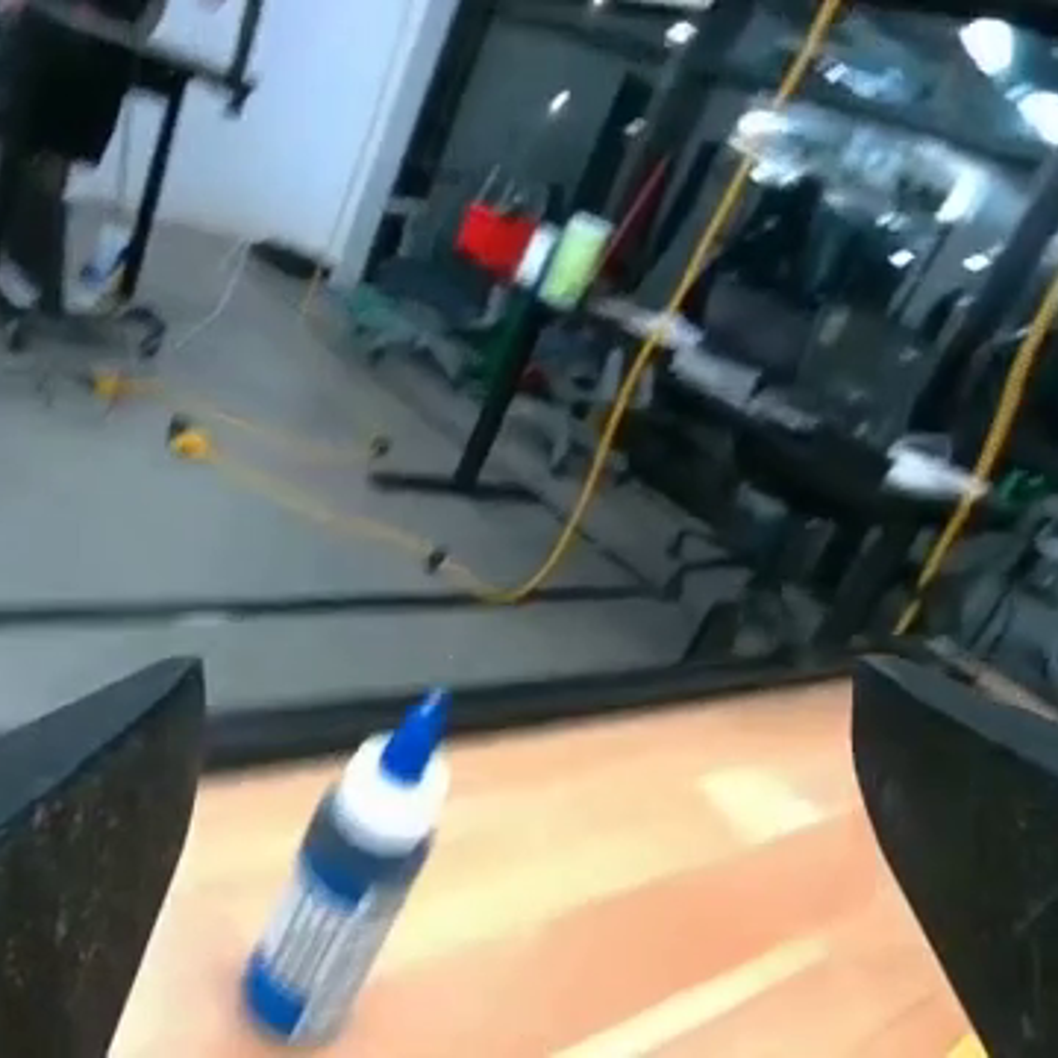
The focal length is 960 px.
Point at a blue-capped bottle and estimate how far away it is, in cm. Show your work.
Pixel: (377, 818)
Edges: (306, 838), (406, 887)
Size in the image = sqrt((406 - 306)^2 + (887 - 838)^2) = 111 px
Real size: about 3.1 cm
Depth = focal length * real size / size in the image = 960 * 3.1 / 111 = 26.8 cm
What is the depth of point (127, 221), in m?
3.356
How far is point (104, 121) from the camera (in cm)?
283.9
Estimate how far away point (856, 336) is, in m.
3.241
